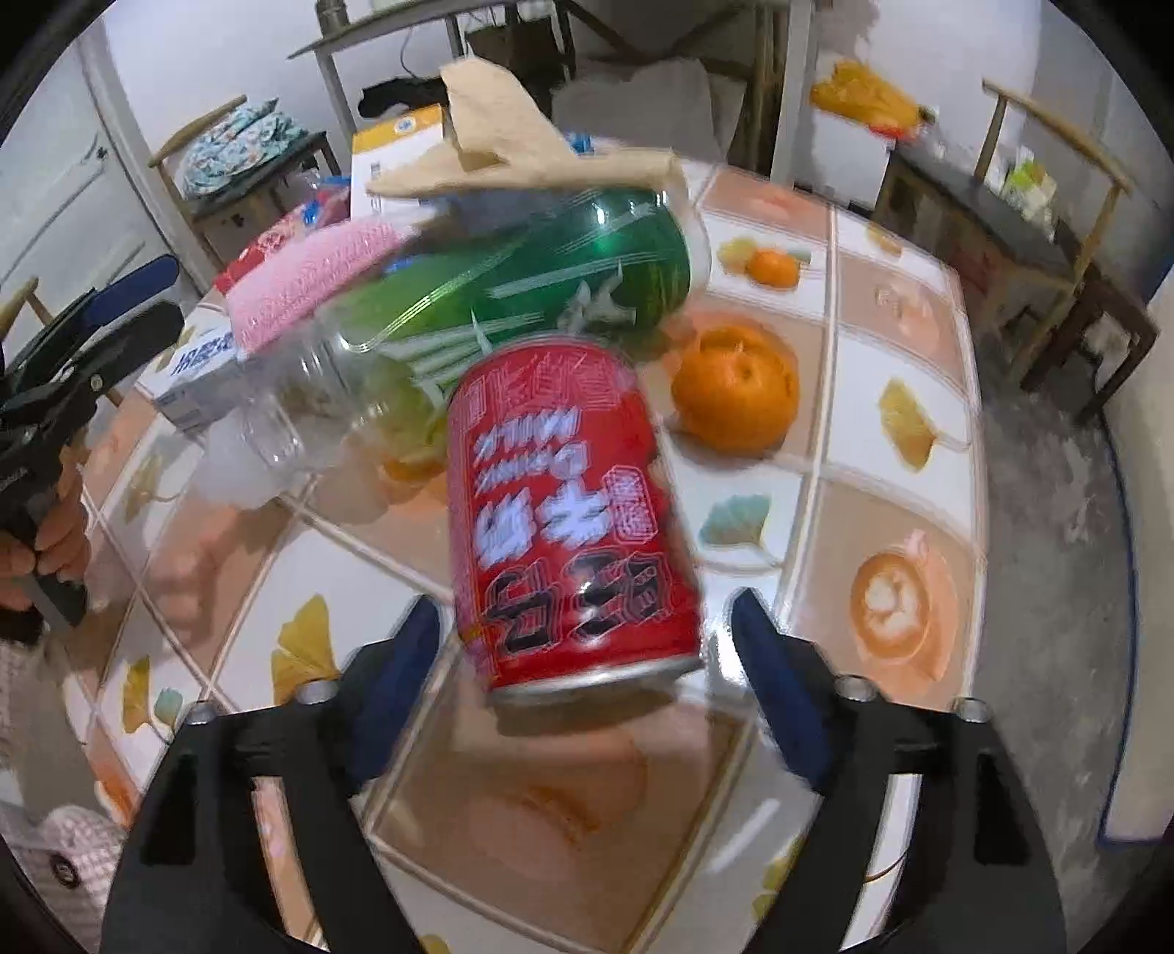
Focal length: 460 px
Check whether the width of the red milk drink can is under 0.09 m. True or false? True.
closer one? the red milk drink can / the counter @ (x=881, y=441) The red milk drink can is nearer the lens.
